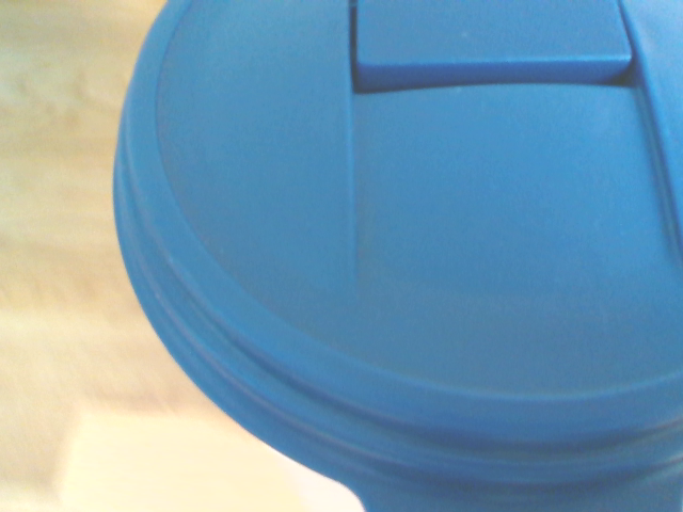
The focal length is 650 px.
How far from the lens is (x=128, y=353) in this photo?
1.181 feet

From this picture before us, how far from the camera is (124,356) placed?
0.359 meters

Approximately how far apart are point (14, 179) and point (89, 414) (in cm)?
15.8

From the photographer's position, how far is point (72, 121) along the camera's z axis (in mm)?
423

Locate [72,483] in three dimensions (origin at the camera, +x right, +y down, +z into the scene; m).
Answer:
(-0.138, 0.119, 0.332)

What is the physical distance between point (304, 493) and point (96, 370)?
13.1cm

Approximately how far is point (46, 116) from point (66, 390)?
18.4cm

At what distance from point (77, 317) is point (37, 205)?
0.080 metres

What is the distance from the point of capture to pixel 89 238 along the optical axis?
1.274 feet

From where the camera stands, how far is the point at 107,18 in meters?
0.464

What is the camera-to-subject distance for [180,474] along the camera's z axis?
0.335m

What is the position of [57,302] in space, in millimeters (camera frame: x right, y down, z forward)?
(-163, 30, 371)

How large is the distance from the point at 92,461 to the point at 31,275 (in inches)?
4.51

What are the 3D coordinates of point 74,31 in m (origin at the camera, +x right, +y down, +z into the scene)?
(-0.188, -0.153, 0.457)

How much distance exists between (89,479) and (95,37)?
11.62 inches

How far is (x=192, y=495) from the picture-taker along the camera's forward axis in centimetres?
33.1

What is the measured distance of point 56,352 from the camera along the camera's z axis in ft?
1.179

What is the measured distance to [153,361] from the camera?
0.359 meters
